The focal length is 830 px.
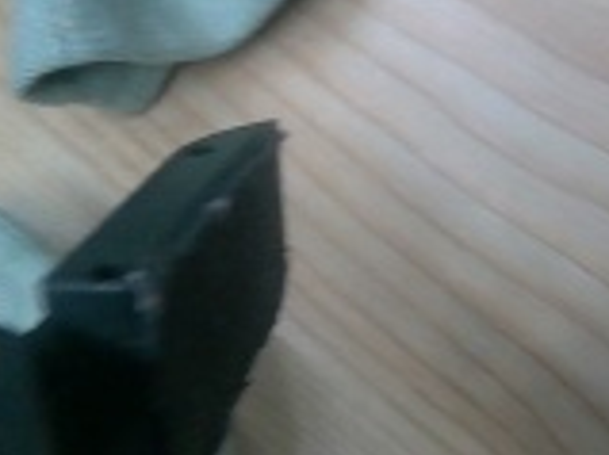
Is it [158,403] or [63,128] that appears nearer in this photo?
[158,403]

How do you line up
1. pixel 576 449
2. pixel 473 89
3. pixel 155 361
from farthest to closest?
pixel 473 89 → pixel 576 449 → pixel 155 361

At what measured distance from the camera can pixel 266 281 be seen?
9.6cm

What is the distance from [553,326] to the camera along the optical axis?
0.131 m

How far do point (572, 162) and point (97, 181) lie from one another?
8.5 centimetres

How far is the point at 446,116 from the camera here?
14.6 centimetres

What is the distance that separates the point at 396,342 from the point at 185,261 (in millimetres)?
68

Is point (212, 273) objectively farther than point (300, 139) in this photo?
No

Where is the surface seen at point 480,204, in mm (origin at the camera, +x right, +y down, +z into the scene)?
(30, -4, 140)

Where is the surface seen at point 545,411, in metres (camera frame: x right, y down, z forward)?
(0.037, 0.029, 0.127)

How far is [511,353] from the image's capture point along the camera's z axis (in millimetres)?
131

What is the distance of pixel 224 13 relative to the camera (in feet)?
0.498

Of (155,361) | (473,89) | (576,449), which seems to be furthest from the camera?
(473,89)

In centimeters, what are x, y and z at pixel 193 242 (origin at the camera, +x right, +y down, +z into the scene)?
(-0.9, 0.1, 7.7)

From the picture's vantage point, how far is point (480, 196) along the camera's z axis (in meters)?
0.140

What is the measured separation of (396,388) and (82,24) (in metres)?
0.079

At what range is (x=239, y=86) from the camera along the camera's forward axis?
0.522ft

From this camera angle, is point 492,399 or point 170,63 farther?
point 170,63

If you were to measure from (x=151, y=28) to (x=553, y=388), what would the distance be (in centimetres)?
9.1

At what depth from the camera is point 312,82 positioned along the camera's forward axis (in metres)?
0.155

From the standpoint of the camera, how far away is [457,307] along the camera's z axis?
136 mm

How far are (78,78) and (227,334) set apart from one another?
3.70 inches

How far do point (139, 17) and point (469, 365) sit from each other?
82mm
